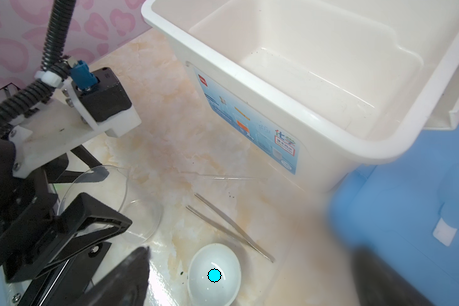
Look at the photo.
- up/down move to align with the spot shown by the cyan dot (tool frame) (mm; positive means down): 167
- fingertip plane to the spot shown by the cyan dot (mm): 96
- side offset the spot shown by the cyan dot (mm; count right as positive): -41
